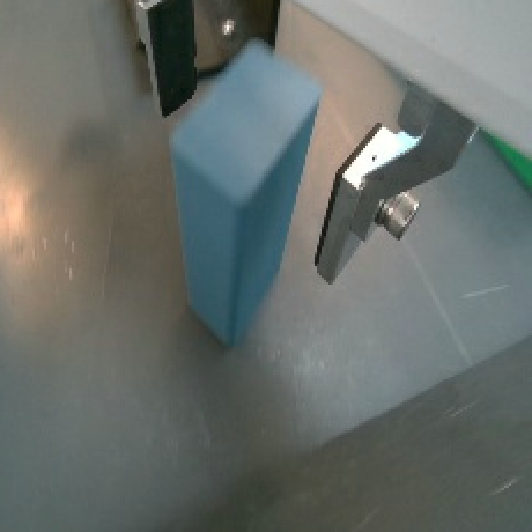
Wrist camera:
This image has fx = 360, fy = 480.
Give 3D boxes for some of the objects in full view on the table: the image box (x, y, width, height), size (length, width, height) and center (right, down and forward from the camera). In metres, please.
- blue rectangular block: [171, 42, 151, 303]; [0.050, 0.034, 0.101]; [-0.011, -0.017, 0.163] m

